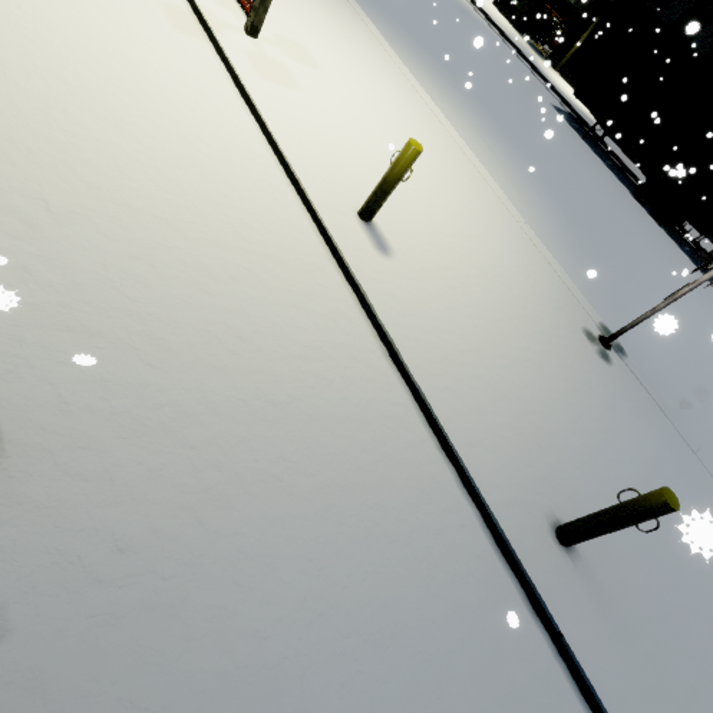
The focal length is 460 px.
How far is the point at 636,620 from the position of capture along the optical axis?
4.49 metres

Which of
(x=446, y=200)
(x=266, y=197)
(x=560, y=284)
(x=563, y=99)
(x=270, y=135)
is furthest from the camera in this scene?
(x=563, y=99)

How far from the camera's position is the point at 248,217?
4.95 m

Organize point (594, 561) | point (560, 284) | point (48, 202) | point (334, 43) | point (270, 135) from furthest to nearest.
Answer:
point (334, 43) → point (560, 284) → point (270, 135) → point (594, 561) → point (48, 202)

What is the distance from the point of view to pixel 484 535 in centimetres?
428

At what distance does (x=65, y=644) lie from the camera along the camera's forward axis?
2500 mm

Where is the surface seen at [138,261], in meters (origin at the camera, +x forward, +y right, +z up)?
(3.93, -1.83, 0.82)

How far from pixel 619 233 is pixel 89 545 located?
50.4 ft

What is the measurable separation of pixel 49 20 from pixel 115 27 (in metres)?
0.78

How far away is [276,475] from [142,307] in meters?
1.69

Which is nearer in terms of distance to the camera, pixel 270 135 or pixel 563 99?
pixel 270 135

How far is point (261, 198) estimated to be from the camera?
5.22 meters

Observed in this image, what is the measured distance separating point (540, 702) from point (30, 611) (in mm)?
3588

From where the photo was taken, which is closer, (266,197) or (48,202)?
(48,202)

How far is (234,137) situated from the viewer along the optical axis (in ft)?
18.4

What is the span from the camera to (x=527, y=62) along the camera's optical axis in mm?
22816

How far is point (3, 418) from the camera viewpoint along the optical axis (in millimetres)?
2860

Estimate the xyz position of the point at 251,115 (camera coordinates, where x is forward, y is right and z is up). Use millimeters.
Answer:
(6077, -1398, 3272)

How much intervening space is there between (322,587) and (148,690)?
1.13 meters

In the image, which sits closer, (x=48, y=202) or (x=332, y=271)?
(x=48, y=202)

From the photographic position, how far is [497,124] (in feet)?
42.9

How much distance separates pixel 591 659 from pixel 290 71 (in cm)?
834

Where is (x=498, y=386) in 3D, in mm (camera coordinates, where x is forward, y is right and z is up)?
(5387, 1696, -337)
